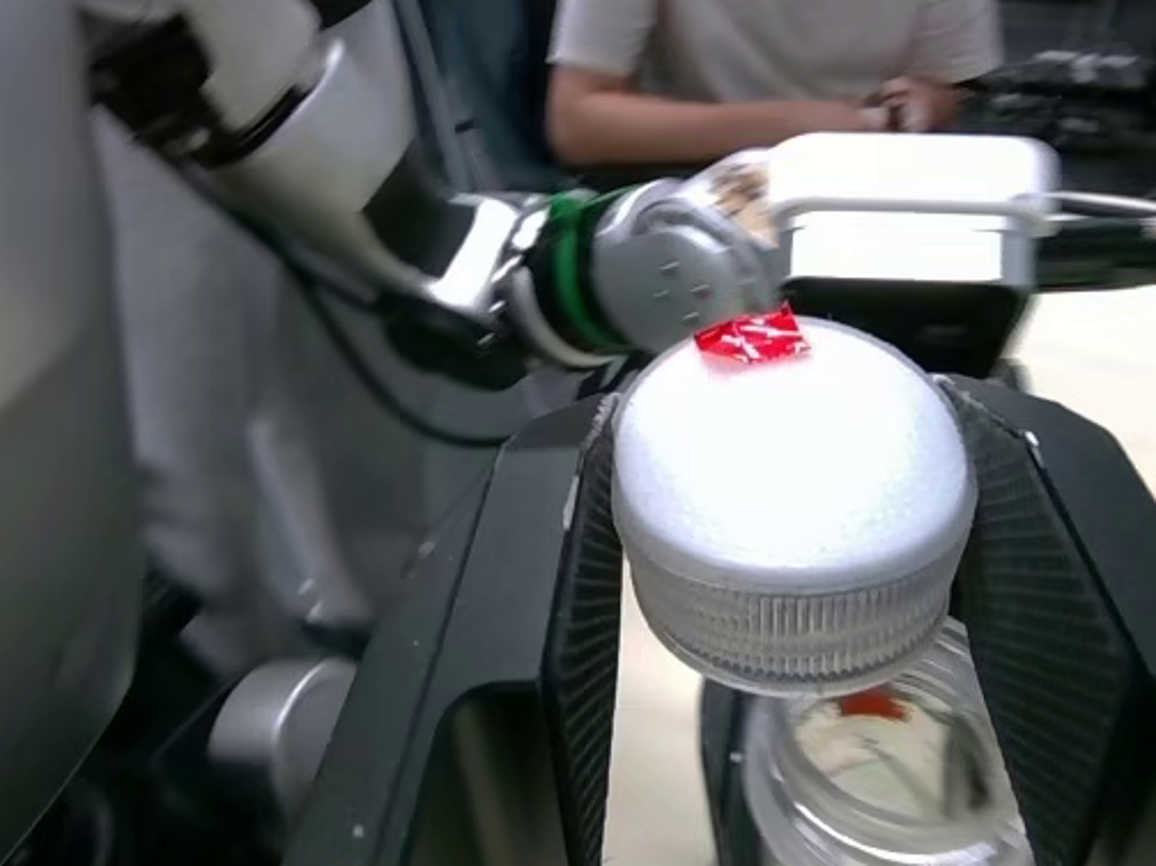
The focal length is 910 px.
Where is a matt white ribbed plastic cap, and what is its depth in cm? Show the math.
Location: (794, 495)
Edge pixels: (614, 506), (973, 506)
Apparent span = 973 - 614 = 359 px
Physical span ≈ 3.2 cm
Distance from the camera = focal length · physical span / apparent span = 910 · 3.2 / 359 = 8.1 cm
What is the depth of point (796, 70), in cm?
99.6
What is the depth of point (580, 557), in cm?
7.0
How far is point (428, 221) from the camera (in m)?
0.349
